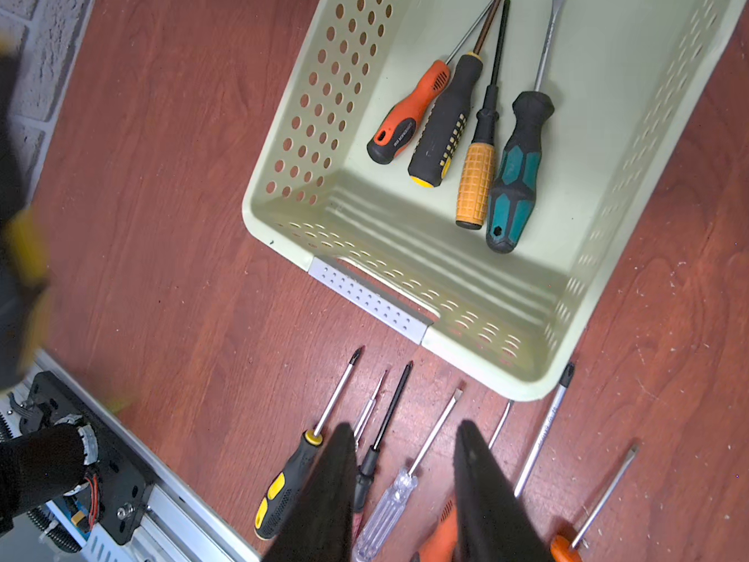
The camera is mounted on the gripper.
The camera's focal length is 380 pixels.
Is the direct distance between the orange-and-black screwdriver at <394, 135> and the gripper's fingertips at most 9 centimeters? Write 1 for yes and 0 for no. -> 0
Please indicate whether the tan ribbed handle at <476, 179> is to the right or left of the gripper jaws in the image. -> right
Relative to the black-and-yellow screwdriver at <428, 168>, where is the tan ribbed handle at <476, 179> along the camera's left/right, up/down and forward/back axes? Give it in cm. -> 3.3 right / 0.8 down / 0.5 back
